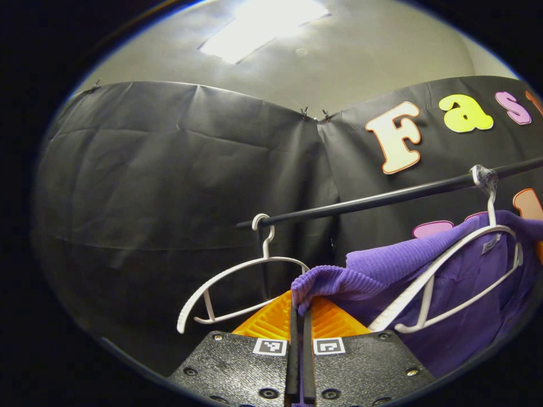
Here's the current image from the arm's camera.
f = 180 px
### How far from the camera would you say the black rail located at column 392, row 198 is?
Approx. 176mm.

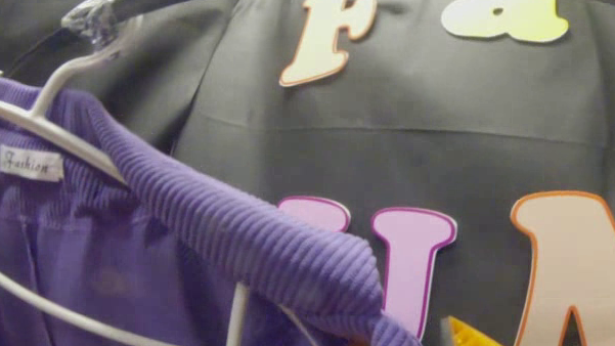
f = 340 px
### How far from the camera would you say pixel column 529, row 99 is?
Approx. 346mm.

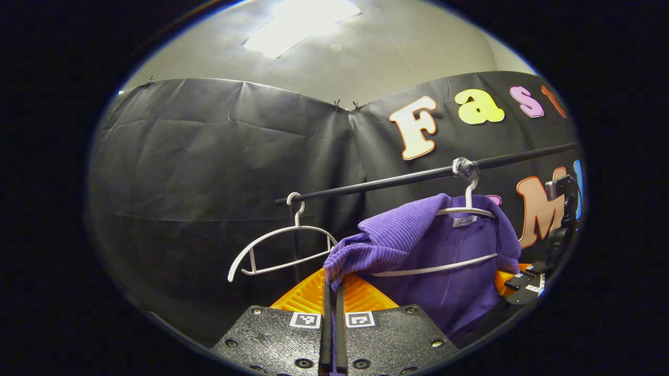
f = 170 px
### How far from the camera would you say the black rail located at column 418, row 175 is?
Approx. 228mm.

